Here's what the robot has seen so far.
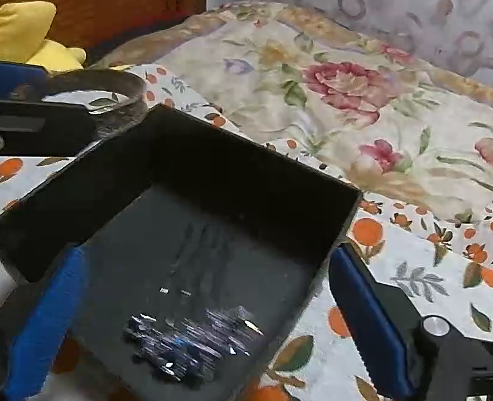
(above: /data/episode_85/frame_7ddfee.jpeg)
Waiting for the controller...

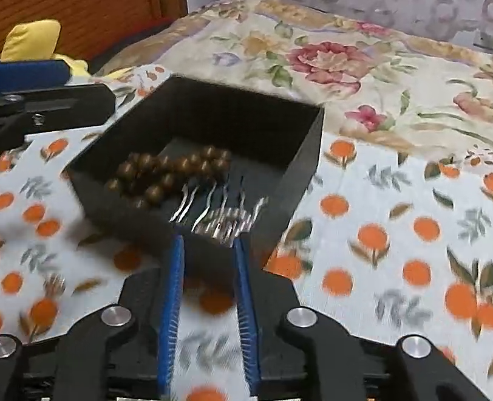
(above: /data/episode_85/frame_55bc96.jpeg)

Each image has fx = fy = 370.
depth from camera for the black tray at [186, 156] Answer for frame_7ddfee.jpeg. The camera is separated from the black tray at [186, 156] by 215 millimeters.
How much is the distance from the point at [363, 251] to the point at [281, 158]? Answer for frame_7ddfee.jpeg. The estimated distance from the point at [281, 158] to the point at [363, 251] is 83 millimeters.
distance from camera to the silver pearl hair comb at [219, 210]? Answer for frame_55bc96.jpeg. From where the picture was taken, the silver pearl hair comb at [219, 210] is about 261 millimeters away.
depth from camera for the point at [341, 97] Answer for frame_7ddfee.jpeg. In camera coordinates, the point at [341, 97] has a depth of 899 millimeters.
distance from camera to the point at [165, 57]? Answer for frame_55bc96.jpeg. The image puts the point at [165, 57] at a depth of 958 millimeters.
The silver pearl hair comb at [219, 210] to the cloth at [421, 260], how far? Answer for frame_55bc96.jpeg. Straight-line distance, the silver pearl hair comb at [219, 210] to the cloth at [421, 260]: 143 millimeters.
